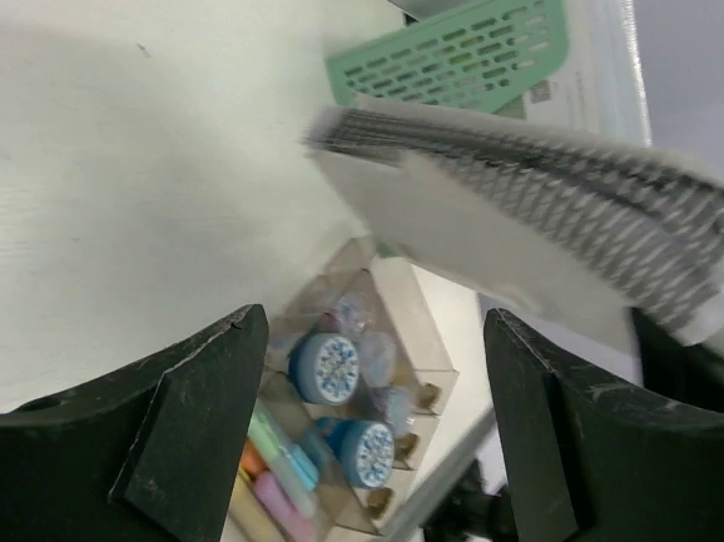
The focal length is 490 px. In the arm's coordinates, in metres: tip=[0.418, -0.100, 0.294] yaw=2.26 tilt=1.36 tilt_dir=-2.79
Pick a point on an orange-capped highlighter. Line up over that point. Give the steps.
Orange-capped highlighter: at (252, 463)
Spot straight below the gripper: (3, 360)
Gap right in the image ≈ 0.181 m
Gap up in the image ≈ -0.069 m
Image right, in the arm's axes = (cos(yaw), sin(yaw)) = (cos(2.26), sin(2.26)) = (-0.636, 0.772)
Image up, in the arm's axes = (-sin(yaw), cos(yaw)) = (-0.772, -0.636)
Move = gap right × image right + gap up × image up = 0.181 × (-0.636, 0.772) + (-0.069) × (-0.772, -0.636) = (-0.062, 0.184) m
Target = tip + move = (0.418, -0.100) + (-0.062, 0.184) = (0.356, 0.084) m
Distance to move = √((-0.062)² + 0.184²) = 0.194 m
Lined up already (within 0.02 m)? 0.194 ≥ 0.02, so no
